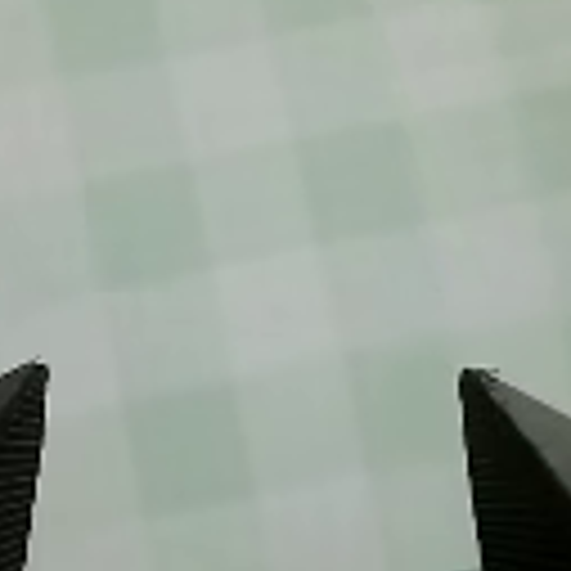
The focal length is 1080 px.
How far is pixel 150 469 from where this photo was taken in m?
0.361

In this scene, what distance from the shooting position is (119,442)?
1.184 feet

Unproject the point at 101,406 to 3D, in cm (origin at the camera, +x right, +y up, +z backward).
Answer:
(-6.2, -4.1, -36.2)

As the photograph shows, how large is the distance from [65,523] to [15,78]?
0.500ft

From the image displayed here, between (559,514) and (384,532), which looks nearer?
(559,514)

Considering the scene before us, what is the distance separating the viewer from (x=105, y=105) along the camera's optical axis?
1.220 ft

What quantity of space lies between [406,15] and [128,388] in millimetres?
162

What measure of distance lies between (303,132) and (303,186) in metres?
0.019

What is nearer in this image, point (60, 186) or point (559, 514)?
point (559, 514)

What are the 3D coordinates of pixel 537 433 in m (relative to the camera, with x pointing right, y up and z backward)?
(0.024, -0.014, -0.103)

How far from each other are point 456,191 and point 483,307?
1.63 inches

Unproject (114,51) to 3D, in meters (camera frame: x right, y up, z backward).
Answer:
(-0.060, 0.082, -0.374)

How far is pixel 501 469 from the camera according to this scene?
0.110 m

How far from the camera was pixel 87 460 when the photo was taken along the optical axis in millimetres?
360

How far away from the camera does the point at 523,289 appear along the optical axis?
0.372 m

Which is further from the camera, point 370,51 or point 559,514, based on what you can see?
point 370,51

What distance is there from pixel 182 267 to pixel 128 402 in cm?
4.9

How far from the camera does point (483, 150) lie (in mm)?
376

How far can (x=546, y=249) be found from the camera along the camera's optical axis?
14.71 inches

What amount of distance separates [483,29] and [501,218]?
68 mm

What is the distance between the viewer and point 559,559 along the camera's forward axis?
0.093 m
